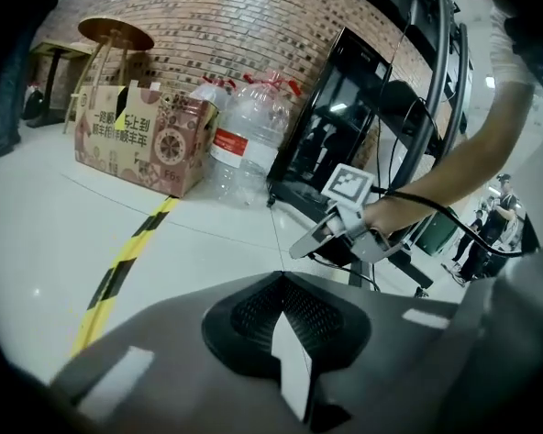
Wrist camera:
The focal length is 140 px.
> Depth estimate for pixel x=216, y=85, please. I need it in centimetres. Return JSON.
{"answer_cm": 57.4}
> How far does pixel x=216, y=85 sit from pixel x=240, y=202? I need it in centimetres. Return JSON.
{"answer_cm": 71.1}
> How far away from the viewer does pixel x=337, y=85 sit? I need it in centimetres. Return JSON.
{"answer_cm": 45.5}
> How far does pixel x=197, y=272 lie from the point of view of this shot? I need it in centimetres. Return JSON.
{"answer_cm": 25.6}
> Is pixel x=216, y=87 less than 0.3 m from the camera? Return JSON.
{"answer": false}
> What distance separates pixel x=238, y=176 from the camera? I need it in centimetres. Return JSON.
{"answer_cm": 46.6}
